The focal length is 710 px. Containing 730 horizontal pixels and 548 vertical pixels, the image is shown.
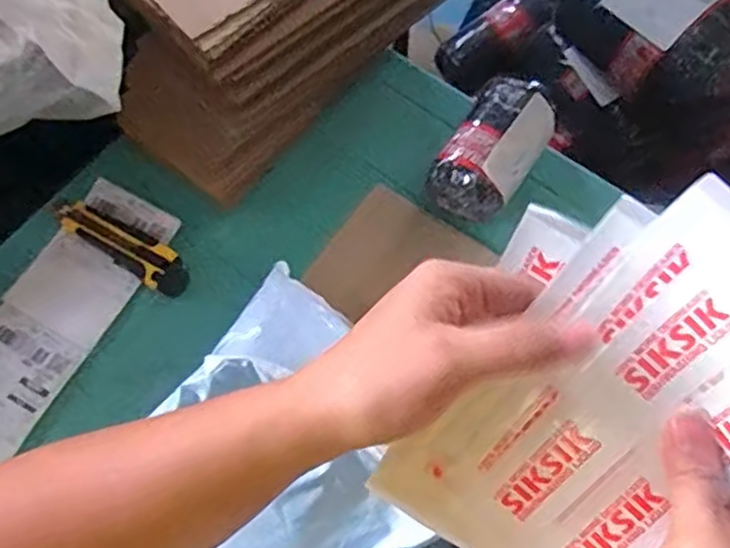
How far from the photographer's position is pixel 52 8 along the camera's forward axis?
45.4 cm

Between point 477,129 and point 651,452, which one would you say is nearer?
point 651,452

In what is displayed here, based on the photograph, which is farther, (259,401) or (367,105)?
(367,105)

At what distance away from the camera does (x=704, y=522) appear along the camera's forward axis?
0.880 ft

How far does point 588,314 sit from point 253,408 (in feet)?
0.484

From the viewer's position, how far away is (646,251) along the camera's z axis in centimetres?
28.9

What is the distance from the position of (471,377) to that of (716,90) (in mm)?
644

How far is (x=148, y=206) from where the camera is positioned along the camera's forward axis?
708 mm

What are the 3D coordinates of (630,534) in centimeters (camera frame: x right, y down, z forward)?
(12.0, 11.8, 31.9)

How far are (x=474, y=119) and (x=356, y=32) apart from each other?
0.143m

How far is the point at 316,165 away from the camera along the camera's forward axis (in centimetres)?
71.9

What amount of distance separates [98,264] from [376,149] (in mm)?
297

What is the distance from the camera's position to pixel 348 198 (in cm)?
71.8

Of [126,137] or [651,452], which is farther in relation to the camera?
[126,137]

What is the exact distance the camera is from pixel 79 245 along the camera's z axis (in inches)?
26.90

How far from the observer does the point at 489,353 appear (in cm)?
26.6

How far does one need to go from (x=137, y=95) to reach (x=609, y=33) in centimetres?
53.6

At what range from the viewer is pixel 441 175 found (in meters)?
0.658

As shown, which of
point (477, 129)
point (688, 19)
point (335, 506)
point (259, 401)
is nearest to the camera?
point (259, 401)

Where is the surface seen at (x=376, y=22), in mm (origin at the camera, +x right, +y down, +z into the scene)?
(12, -247, 696)

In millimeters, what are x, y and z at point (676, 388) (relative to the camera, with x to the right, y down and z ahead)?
(132, 48, 299)

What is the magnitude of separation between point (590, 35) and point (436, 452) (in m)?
0.694

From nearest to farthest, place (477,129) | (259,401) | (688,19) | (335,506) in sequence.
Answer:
(259,401) → (335,506) → (477,129) → (688,19)
